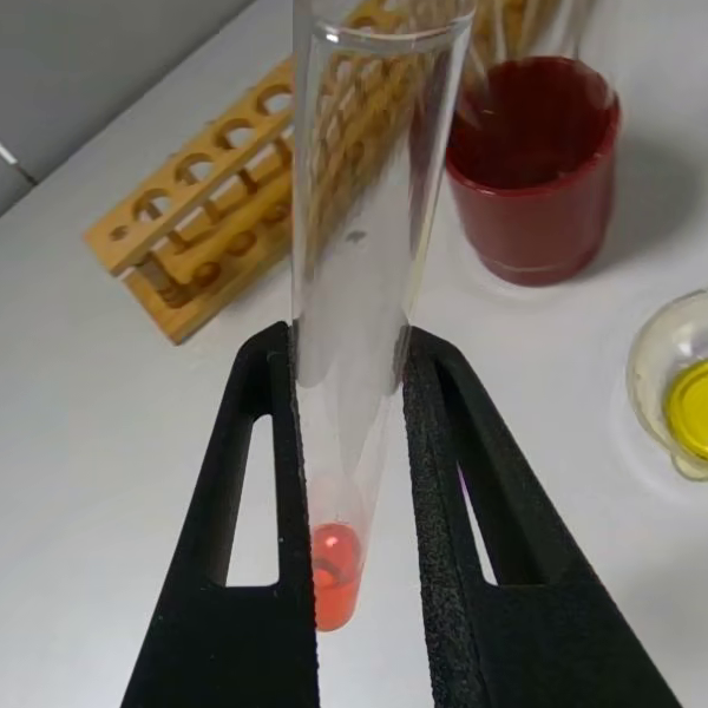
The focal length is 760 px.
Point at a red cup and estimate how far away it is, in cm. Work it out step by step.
Location: (528, 157)
Edge pixels: (519, 283), (541, 57)
Apparent size = sqrt((541 - 519)^2 + (283 - 57)^2) = 227 px
Physical size: about 10.9 cm
Depth = focal length * physical size / apparent size = 760 * 10.9 / 227 = 36.5 cm
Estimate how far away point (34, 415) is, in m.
0.499
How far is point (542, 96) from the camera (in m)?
0.361
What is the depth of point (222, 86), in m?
0.565
